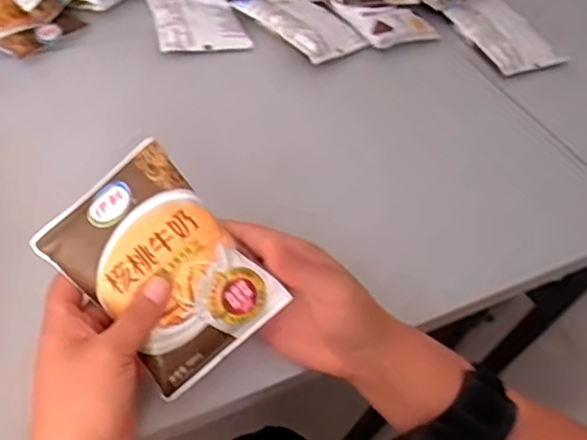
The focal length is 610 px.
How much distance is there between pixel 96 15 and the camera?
64.2 centimetres

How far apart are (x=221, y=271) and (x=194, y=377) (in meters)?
0.069

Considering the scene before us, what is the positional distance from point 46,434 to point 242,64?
18.52 inches

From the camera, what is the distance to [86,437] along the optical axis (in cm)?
29.8

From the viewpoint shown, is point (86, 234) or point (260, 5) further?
point (260, 5)

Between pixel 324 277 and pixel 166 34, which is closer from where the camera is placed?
pixel 324 277

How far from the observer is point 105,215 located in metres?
0.365

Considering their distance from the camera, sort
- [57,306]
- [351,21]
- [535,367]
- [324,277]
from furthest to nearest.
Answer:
[535,367], [351,21], [324,277], [57,306]

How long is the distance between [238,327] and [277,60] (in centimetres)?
38.0

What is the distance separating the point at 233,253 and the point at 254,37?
0.360m

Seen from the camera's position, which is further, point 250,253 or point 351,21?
point 351,21

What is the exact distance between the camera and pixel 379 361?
0.394 meters

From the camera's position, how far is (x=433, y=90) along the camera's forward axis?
713mm

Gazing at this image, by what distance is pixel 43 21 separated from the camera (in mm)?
594

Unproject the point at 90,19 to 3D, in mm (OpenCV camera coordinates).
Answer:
(-222, -219, 638)

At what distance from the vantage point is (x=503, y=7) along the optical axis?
745 millimetres

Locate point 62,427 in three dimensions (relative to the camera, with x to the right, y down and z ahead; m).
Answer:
(-0.117, 0.105, 0.299)

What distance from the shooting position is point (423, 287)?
879 mm

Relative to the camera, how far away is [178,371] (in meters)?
0.371

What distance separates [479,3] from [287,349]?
0.520 metres

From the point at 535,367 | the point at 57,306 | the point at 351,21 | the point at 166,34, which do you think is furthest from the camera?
the point at 535,367

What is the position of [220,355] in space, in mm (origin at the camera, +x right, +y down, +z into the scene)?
(-47, 85, 381)

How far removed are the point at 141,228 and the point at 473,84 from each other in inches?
18.55
